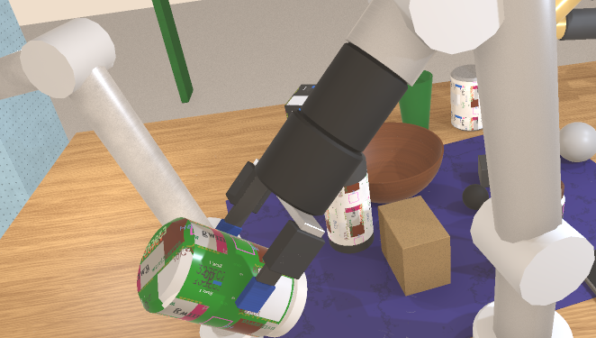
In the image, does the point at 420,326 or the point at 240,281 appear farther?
the point at 420,326

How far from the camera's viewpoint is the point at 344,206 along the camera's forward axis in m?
0.757

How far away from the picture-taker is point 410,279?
70.0 cm

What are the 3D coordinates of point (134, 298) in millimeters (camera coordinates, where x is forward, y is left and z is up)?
(796, 231, -183)

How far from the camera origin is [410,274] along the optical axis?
2.279ft

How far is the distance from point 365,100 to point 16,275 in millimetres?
727

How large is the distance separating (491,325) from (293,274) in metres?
0.315

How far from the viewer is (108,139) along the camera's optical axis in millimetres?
543

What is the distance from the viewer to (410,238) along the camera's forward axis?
68.4cm

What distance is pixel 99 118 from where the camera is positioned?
533mm

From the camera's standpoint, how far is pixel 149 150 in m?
0.557

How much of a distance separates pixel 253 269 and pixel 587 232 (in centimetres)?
55.0

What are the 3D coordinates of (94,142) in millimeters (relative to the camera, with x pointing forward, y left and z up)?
(1250, 449, 58)

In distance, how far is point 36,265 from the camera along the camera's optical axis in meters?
0.900

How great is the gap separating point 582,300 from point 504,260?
228 millimetres
